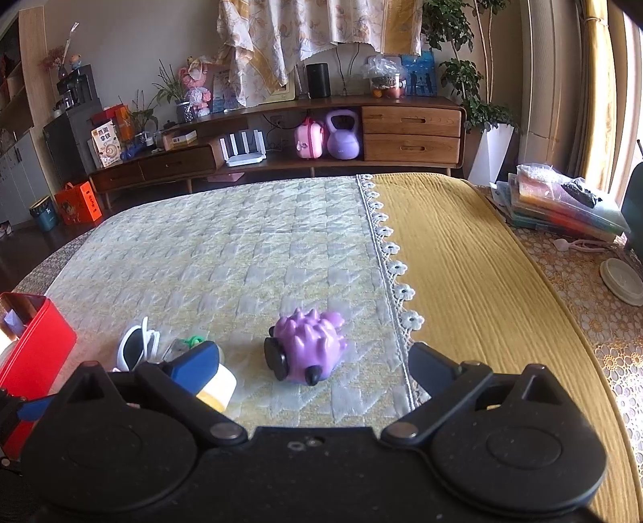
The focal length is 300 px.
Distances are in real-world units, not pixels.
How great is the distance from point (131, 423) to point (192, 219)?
0.435 metres

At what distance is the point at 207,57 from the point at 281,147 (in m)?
0.782

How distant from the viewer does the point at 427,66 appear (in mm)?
1292

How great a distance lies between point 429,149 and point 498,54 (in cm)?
72.3

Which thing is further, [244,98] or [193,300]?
[244,98]

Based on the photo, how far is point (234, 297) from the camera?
0.291 metres

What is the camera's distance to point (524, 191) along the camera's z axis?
1.094ft

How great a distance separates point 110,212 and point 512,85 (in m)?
2.774

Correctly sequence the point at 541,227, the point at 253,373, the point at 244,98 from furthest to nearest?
the point at 244,98 → the point at 541,227 → the point at 253,373

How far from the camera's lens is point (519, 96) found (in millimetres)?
1139

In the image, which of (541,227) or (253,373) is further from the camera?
(541,227)

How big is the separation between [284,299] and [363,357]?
98 millimetres

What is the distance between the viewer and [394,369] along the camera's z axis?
8.29 inches

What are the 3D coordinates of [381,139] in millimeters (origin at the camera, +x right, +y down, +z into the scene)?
(331, -669, 1361)

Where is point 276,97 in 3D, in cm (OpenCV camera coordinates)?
(-22.3, -101.7, 150.7)

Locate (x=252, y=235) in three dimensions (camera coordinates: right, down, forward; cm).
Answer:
(-8.0, -5.0, 37.8)

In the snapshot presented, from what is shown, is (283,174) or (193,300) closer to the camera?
(193,300)

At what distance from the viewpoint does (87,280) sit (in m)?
0.351

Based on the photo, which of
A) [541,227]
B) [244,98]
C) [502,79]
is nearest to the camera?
[541,227]

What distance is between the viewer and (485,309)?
0.242 m

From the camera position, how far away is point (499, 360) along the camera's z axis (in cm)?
19.9

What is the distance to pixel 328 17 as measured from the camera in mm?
1127

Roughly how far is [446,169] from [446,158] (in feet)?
0.254
